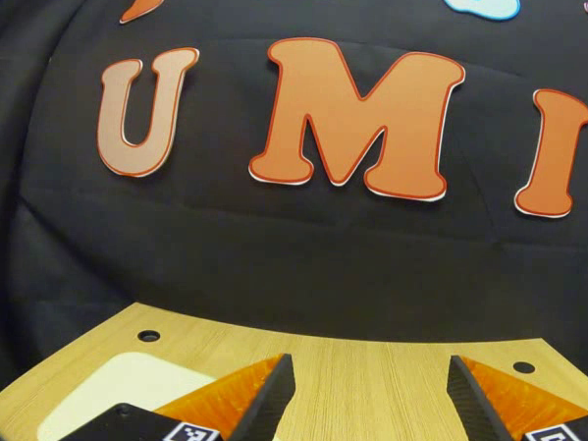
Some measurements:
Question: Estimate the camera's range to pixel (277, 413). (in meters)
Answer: 0.115 meters

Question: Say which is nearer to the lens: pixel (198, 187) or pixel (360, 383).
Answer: pixel (360, 383)

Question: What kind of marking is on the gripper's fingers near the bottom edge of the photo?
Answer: They carry black and white square-patterned markers, like printed fiducial tags.

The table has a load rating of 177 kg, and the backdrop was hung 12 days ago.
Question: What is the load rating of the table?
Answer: The table's load rating is 177 kg.

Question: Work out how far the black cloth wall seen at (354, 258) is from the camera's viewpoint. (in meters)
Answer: 0.638 meters

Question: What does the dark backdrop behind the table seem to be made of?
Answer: Black cloth

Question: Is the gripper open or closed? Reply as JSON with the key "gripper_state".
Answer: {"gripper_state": "open"}

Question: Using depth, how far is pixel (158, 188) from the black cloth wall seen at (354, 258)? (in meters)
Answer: 0.475 meters

